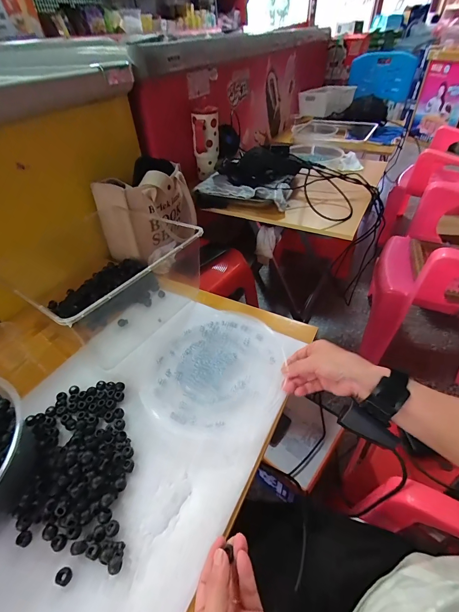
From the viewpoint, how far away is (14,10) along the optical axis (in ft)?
5.954

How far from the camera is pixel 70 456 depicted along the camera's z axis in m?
0.402

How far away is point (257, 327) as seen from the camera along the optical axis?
1.893 feet

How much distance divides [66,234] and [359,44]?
1.828m

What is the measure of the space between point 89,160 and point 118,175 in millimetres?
100

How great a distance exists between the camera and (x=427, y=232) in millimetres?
1293

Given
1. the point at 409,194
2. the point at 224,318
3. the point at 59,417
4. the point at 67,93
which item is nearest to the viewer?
the point at 59,417

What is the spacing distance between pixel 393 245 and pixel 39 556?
4.074 feet

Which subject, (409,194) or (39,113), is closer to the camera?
(39,113)

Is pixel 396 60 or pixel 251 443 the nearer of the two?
pixel 251 443

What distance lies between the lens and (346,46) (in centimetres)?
163.6

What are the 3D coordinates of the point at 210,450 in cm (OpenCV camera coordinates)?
(-2.7, 21.1, 42.8)

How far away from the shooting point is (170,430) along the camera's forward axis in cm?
45.2

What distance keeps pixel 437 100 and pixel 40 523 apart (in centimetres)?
285.9

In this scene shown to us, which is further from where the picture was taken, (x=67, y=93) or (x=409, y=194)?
(x=409, y=194)

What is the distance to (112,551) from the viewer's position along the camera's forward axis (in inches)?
13.73

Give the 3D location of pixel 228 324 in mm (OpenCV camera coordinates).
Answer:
(-3, 38, 595)

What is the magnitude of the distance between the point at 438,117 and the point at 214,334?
2.609 meters

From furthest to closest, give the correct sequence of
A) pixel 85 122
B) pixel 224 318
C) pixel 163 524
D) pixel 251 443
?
pixel 85 122 → pixel 224 318 → pixel 251 443 → pixel 163 524

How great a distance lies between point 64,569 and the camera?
13.31 inches

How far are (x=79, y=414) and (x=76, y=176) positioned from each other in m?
0.713

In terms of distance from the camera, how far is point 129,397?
498 mm

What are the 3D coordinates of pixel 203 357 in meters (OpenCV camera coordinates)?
(-0.047, 0.096, 0.540)
